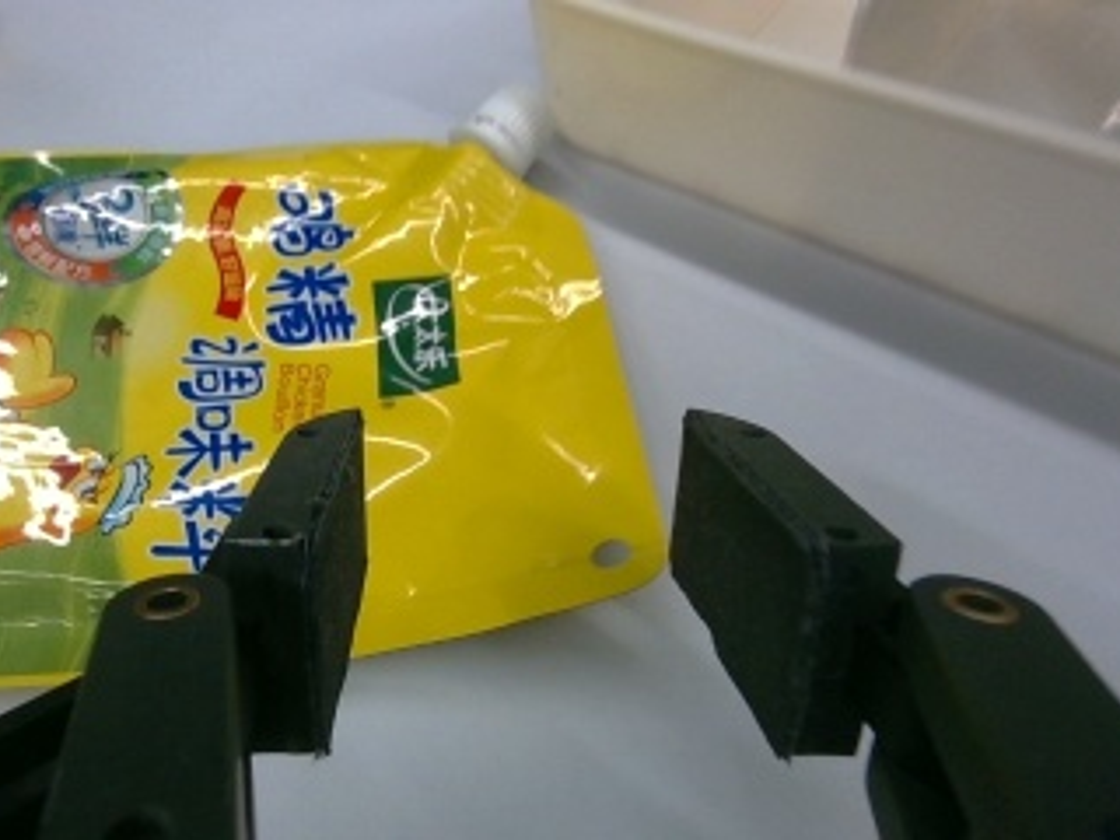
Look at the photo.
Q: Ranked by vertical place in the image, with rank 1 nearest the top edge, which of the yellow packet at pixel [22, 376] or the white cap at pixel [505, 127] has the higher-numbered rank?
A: the yellow packet
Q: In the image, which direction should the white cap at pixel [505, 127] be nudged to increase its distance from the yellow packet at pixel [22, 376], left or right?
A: right
